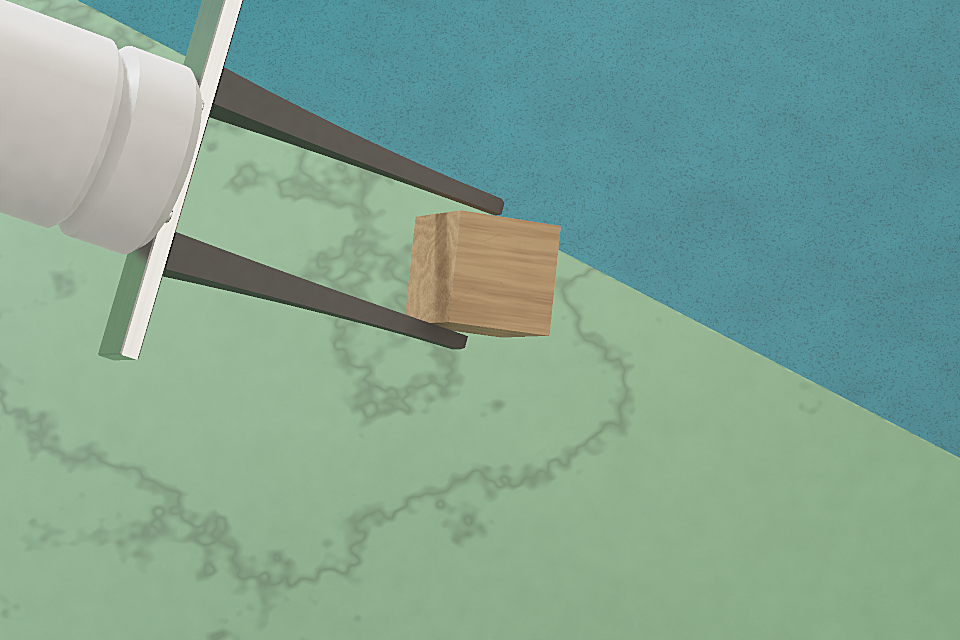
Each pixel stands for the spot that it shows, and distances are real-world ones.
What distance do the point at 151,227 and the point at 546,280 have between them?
13.2cm

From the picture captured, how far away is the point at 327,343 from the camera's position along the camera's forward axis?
1075mm

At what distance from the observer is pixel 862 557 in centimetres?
101.1

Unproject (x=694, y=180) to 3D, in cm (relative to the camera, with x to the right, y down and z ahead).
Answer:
(16.1, -10.5, 206.2)

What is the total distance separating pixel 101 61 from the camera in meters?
0.805

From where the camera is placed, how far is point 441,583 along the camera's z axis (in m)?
1.011

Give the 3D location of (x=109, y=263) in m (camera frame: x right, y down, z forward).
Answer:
(-0.148, -0.023, 1.101)

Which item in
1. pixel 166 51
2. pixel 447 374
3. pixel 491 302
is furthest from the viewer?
pixel 166 51

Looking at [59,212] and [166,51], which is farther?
[166,51]

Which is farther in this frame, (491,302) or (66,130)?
(491,302)

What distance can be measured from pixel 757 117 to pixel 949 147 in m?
0.146

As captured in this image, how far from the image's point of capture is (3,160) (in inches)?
31.19

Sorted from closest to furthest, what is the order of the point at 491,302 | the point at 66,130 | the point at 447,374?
the point at 66,130 → the point at 491,302 → the point at 447,374

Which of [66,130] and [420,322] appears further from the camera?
[420,322]

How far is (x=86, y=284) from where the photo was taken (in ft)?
3.593

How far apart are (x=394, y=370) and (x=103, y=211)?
0.900ft

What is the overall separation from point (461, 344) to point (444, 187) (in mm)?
50

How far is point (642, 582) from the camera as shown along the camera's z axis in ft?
3.309

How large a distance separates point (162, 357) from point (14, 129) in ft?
0.963

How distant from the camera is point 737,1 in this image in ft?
7.097

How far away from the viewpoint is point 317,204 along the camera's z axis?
111.4 centimetres

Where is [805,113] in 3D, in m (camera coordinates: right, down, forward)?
(0.248, -0.157, 2.096)

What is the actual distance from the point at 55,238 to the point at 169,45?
1.067m
